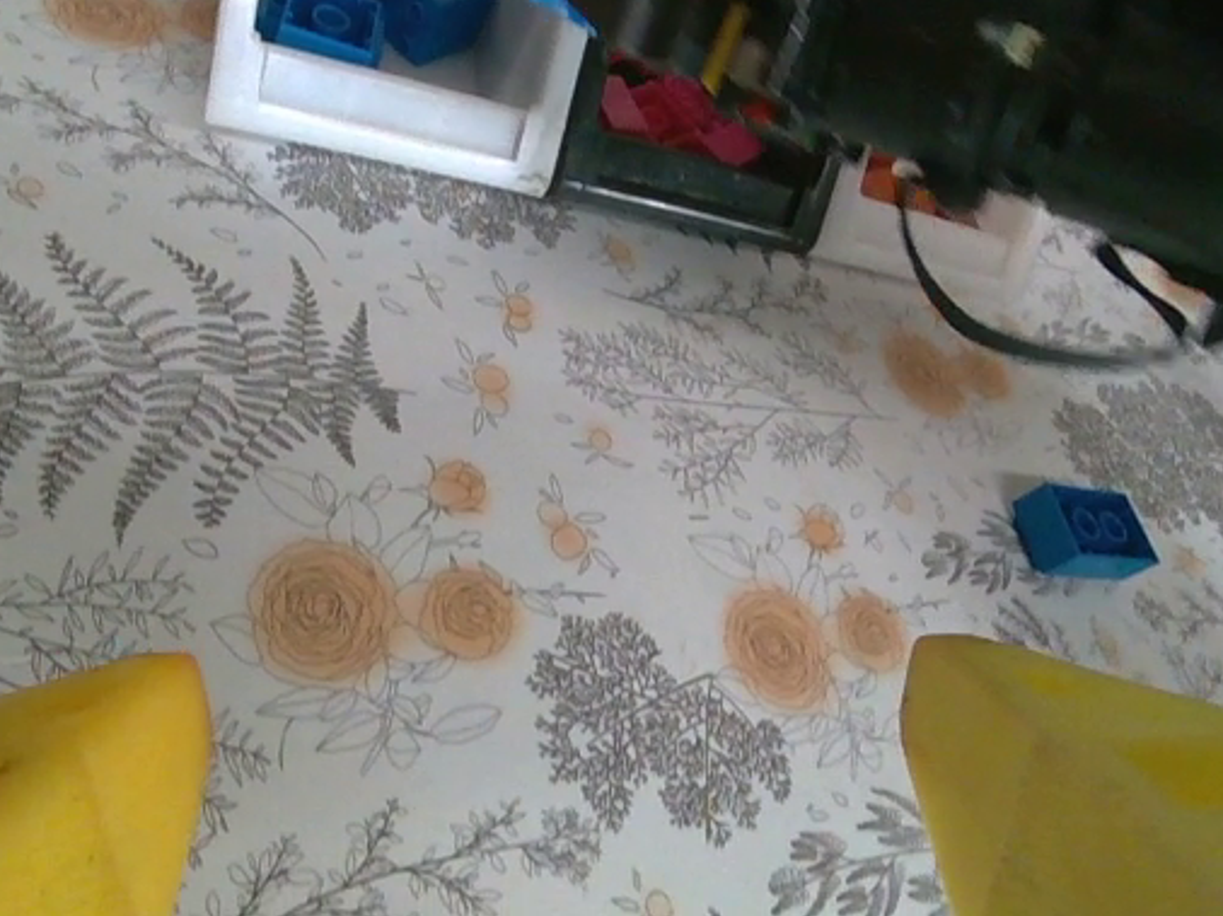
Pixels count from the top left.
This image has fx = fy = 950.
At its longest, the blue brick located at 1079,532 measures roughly 5 cm.
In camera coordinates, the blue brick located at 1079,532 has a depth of 37 cm.
